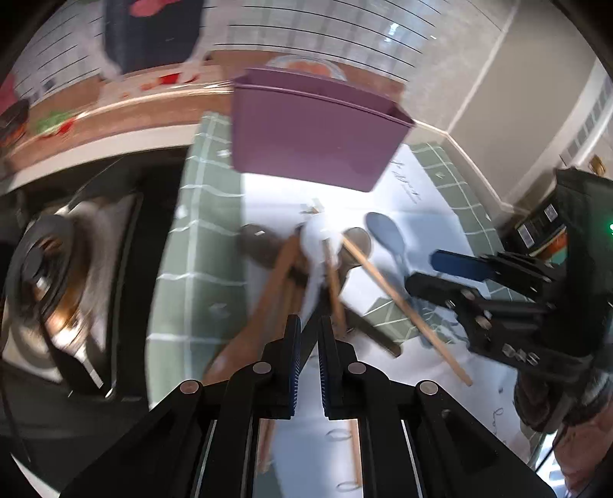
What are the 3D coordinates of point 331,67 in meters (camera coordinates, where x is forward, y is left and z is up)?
(0.259, -0.035, 0.279)

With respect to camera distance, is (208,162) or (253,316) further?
(208,162)

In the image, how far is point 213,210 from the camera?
201 millimetres

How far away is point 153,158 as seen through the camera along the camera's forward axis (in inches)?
8.96

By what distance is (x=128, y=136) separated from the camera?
0.810ft

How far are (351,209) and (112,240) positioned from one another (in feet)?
0.815

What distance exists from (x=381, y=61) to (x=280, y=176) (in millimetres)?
252

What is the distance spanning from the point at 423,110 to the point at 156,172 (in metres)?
0.442

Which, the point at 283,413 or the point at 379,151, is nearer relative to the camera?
the point at 283,413

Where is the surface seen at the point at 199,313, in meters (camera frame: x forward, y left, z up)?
(0.151, 0.076, -0.039)

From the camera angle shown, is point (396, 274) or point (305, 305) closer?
point (305, 305)

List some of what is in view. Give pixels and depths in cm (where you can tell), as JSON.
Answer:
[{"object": "purple organizer", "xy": [307, 141], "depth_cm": 21.4}, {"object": "thin dark handle", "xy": [312, 318]}]

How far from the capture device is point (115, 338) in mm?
127

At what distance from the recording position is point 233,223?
20.7 cm

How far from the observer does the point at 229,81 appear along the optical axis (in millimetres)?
252

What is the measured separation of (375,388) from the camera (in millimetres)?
62

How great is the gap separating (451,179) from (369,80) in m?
0.215

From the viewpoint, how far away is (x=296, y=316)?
0.362 ft
